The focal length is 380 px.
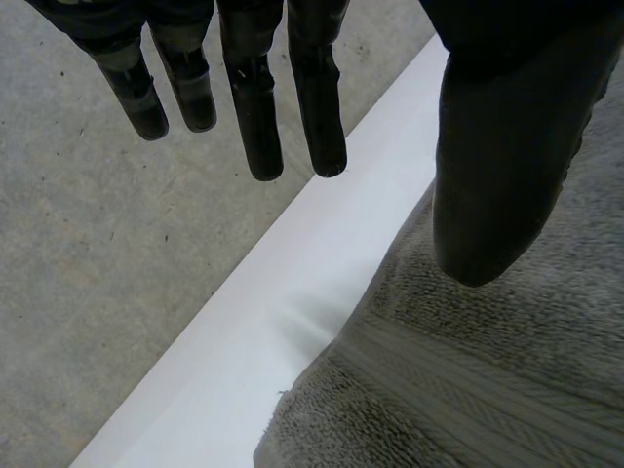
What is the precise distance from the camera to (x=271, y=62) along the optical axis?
558 mm

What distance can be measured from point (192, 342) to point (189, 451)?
20.3 cm

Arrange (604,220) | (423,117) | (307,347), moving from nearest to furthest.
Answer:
(604,220) < (307,347) < (423,117)

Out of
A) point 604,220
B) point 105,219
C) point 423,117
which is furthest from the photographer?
point 105,219

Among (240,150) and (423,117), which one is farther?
(240,150)

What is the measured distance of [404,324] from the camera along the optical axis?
0.649ft

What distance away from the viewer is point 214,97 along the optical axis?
0.53m

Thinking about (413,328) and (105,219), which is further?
(105,219)

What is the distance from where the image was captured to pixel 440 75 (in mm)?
474

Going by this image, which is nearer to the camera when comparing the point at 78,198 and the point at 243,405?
the point at 243,405

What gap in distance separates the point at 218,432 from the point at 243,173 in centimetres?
37.1

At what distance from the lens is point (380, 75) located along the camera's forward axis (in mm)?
633

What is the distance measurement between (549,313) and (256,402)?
0.604 feet

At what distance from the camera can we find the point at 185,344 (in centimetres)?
48.0

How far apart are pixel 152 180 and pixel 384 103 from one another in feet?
1.17

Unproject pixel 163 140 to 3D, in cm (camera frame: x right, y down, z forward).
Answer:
(-19.8, -12.8, 50.5)

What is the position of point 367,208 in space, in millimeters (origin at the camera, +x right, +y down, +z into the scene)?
(50, -27, 353)

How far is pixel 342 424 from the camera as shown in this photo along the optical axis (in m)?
0.18

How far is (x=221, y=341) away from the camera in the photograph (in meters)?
0.39

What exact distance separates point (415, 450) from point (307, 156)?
49.4 centimetres

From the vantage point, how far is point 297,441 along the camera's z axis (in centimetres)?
19.4

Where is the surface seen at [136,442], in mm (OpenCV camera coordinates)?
(-171, 199, 367)
